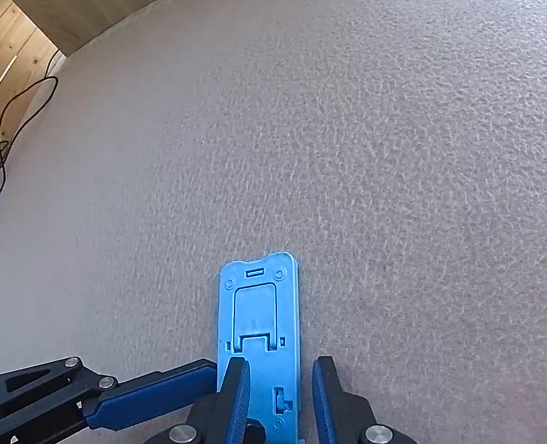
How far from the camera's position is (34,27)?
1.700ft

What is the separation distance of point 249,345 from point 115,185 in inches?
6.57

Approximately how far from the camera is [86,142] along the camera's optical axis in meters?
0.297

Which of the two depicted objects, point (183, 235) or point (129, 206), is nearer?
point (183, 235)

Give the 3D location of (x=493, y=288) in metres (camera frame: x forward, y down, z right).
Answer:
(0.101, 0.020, 0.076)

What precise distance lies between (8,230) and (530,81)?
20.21 inches

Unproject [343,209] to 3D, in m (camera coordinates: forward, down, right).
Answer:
(0.141, -0.005, 0.028)

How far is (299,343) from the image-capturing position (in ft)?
0.410

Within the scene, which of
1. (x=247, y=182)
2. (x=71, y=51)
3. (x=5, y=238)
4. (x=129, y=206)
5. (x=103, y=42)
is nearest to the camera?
(x=247, y=182)

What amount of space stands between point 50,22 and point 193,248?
0.586 meters

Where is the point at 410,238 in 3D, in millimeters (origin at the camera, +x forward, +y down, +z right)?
(123, 5, 51)

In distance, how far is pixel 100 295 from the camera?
20.0 centimetres

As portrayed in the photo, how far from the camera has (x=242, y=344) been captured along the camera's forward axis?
0.132m

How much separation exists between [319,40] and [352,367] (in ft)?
0.586

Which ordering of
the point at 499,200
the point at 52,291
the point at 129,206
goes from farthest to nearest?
the point at 52,291
the point at 129,206
the point at 499,200

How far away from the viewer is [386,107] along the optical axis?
150mm

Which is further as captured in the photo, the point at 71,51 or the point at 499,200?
the point at 71,51

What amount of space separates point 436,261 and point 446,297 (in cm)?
1.4

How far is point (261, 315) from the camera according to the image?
0.439 ft

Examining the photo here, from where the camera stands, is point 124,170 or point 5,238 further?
point 5,238

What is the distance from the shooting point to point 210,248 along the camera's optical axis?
0.548 ft

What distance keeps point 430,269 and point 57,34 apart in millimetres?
680

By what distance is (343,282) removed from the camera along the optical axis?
129mm
